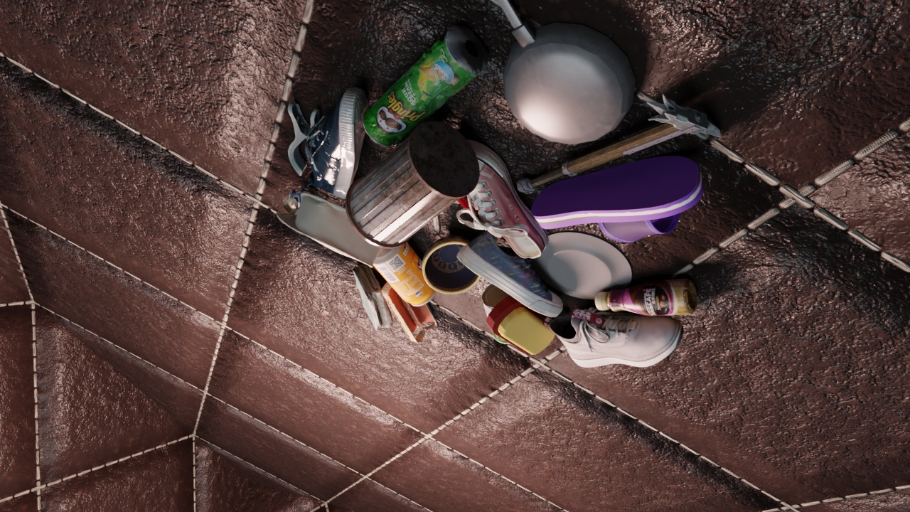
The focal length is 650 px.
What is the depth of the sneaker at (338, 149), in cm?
105.5
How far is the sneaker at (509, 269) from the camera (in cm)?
117.3
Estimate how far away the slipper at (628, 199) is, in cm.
94.3
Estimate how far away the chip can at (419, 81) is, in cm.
92.7
